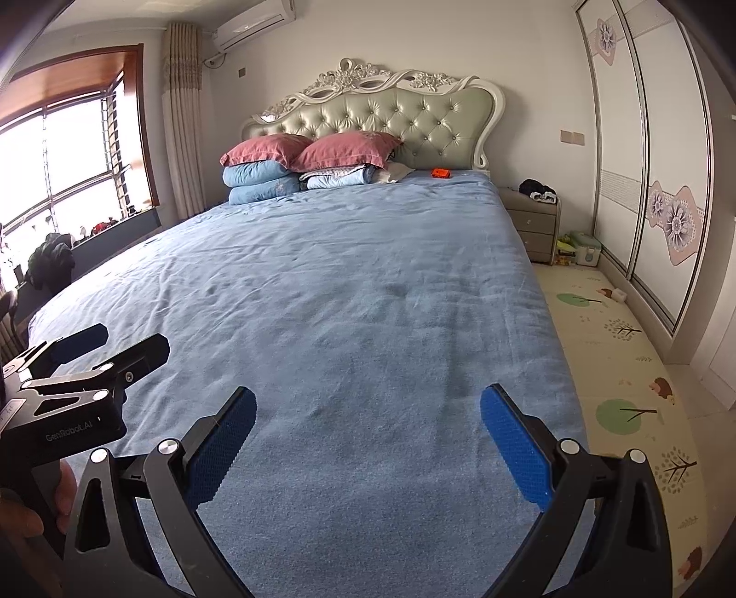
The spot at pixel (466, 91) sits 1352 mm from the camera.
The spot at pixel (514, 397) lies at roughly 211 mm from the camera.
Looking through the camera, the spot at pixel (499, 214) is about 721 mm away.
The range from the camera to the spot at pixel (234, 366) is 277 mm.
The spot at pixel (285, 529) sits 129 mm from the camera.
The photo places the spot at pixel (175, 237) at a depth of 1126 mm.
The camera's distance to the spot at pixel (552, 224) comes out to 1396 mm.
The spot at pixel (175, 237) lies at a distance from the spot at pixel (285, 529) of about 1421 mm.
